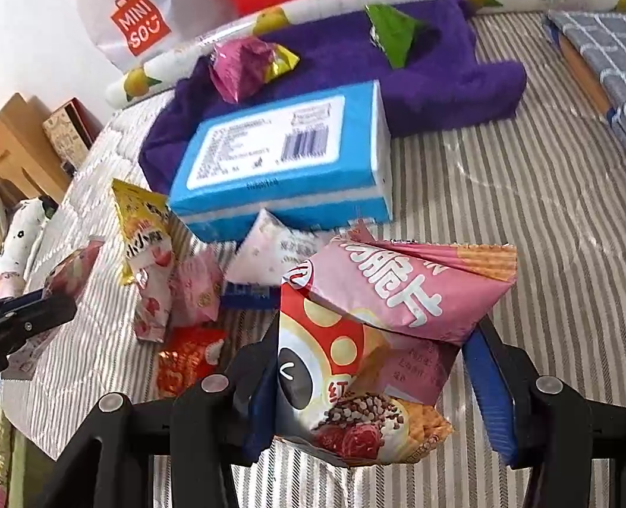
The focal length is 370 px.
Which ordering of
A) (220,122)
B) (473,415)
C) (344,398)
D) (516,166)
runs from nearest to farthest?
(344,398), (473,415), (516,166), (220,122)

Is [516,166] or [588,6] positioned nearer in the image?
[516,166]

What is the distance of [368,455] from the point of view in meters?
0.085

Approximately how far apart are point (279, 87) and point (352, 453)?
1.254ft

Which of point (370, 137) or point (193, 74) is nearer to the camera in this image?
point (370, 137)

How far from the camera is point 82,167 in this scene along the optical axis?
49.9 cm

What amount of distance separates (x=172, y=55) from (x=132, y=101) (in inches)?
4.93

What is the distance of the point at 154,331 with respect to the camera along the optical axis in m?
0.239

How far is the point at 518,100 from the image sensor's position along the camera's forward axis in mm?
235

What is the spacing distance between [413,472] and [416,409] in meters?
0.106

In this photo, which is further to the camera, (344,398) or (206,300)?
(206,300)

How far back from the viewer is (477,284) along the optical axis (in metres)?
0.080

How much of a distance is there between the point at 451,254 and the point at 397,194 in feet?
0.570

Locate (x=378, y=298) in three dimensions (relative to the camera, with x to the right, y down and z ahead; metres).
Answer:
(0.016, 0.011, 0.087)

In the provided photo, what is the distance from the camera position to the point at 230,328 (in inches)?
9.62

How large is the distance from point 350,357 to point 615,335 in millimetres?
171

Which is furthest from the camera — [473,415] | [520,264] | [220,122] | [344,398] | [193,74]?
[193,74]

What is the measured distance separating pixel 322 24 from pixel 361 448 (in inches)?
17.60

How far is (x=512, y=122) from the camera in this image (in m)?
0.249

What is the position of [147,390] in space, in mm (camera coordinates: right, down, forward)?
(-129, 104, 245)

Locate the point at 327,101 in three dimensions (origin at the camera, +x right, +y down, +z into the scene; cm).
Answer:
(0.7, -10.5, 23.9)

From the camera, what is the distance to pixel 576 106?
0.763 ft

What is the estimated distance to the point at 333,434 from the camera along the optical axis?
0.274 ft
